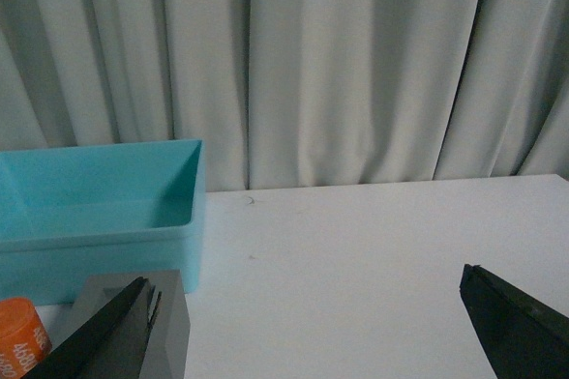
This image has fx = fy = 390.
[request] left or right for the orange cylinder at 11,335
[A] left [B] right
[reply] [A] left
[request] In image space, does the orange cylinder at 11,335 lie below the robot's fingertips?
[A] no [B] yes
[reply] [B] yes
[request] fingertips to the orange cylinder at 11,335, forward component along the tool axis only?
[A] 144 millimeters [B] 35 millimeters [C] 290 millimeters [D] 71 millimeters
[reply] [A] 144 millimeters
